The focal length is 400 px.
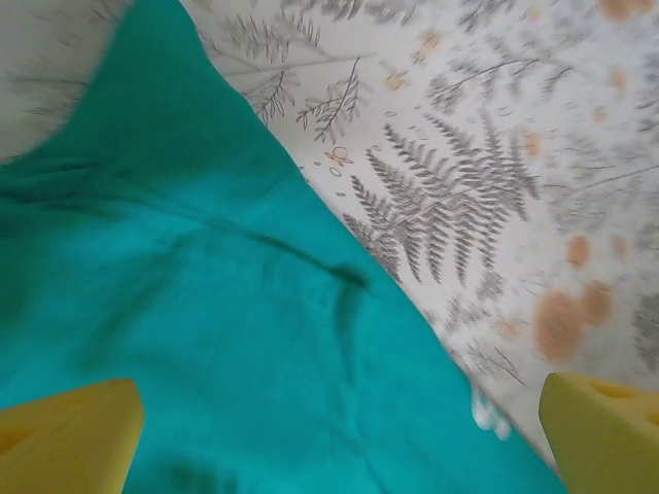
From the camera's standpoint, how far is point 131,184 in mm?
161

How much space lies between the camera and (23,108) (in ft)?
0.515

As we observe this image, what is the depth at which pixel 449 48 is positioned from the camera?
24.5cm

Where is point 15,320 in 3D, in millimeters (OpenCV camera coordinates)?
(-112, 26, 140)

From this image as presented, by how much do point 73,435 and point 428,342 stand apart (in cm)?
17.3

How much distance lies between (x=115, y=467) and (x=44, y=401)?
21mm

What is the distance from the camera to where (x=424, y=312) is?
221mm

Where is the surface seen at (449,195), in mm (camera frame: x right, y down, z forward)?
(68, -31, 235)

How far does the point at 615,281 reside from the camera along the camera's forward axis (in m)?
0.287

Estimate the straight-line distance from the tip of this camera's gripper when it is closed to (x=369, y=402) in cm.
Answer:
10.7

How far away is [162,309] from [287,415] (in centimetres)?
7.0

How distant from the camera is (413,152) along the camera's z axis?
0.227 m

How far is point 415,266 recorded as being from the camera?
8.71 inches

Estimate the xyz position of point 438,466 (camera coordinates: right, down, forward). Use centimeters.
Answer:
(5.4, 11.3, 20.6)

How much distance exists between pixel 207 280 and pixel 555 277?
0.726 ft

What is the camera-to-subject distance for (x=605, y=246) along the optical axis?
28.6 centimetres

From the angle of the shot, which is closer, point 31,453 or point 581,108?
point 31,453

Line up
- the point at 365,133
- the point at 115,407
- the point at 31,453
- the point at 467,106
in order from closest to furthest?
the point at 31,453 → the point at 115,407 → the point at 365,133 → the point at 467,106

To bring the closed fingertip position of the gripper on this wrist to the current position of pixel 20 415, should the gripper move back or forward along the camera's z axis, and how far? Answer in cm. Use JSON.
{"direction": "back", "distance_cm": 2.0}

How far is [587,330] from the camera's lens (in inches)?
10.66

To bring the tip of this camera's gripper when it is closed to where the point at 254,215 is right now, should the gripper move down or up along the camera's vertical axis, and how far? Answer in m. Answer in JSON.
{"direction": "up", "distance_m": 0.049}

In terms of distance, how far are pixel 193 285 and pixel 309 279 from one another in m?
0.051

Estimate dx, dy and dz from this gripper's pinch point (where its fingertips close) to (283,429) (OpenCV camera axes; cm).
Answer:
(-2.3, 4.3, 7.7)

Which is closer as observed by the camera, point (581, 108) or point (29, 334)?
point (29, 334)

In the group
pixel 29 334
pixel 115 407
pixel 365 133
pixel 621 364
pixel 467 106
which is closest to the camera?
pixel 115 407

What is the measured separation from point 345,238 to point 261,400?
8.4cm
